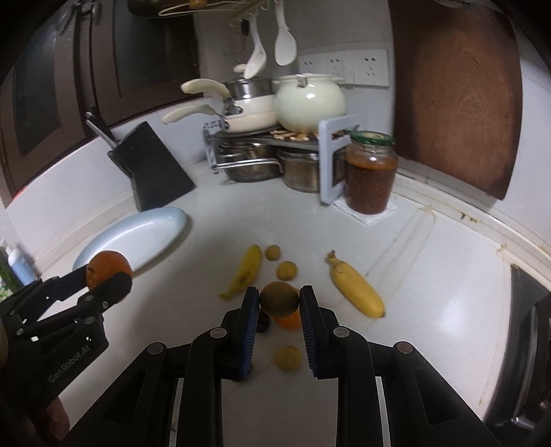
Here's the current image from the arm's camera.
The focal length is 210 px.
Query: Quick one: the small brown round fruit at pixel [279, 298] or the dark fruit at pixel [263, 324], which is farther out from the camera?
A: the dark fruit
B: the small brown round fruit
Result: A
Query: Quick one: the spot at pixel [146, 377] or the spot at pixel [177, 311], which is farther out from the camera?
A: the spot at pixel [177, 311]
B: the spot at pixel [146, 377]
Result: A
Query: Quick one: the spot at pixel [163, 174] or the spot at pixel [163, 120], which is farther out from the camera?
A: the spot at pixel [163, 174]
B: the spot at pixel [163, 120]
Result: A
Query: Quick one: the spot at pixel [263, 137] or the spot at pixel [159, 366], which is farther out from the camera?
A: the spot at pixel [159, 366]
B: the spot at pixel [263, 137]
Result: B
Query: Where along the depth axis is the spot at pixel [404, 140], counting from the camera?
A: 342 millimetres
B: 1302 millimetres
C: 667 millimetres
Result: A
Query: Any idea how far the dark fruit at pixel [263, 324] is from the small brown round fruit at pixel [279, 298]?
A: 121 millimetres
B: 197 millimetres
Result: A
